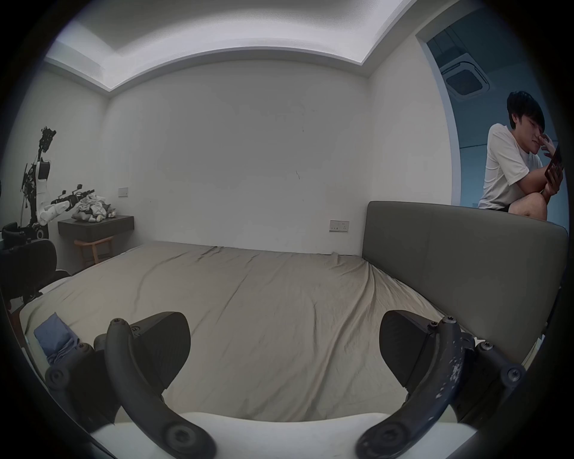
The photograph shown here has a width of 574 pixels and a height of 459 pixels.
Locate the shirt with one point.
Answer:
(56, 339)

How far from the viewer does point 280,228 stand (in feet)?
4.512

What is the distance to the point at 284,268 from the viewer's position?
42.19 inches

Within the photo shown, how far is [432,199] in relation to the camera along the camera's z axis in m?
0.704

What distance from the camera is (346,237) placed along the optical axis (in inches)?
56.37

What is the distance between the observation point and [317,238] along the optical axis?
141.3 cm

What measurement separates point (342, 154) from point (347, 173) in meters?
0.162

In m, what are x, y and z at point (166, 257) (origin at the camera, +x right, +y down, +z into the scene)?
(-0.841, 0.190, 0.989)

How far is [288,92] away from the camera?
3.831 feet

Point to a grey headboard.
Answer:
(460, 264)

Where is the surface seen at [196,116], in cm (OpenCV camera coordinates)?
(-80.1, -99.7, 114.2)

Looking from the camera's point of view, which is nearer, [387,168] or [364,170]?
[387,168]

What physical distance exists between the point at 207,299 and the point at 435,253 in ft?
3.566

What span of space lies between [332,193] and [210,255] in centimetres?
106.6

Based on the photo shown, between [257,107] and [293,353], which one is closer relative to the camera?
[293,353]

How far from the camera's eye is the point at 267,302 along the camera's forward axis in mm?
683

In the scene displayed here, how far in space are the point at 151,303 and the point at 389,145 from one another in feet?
5.755

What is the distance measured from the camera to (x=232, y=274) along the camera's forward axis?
911mm

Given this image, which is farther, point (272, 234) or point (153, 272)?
point (272, 234)

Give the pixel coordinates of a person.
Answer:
[511, 161]
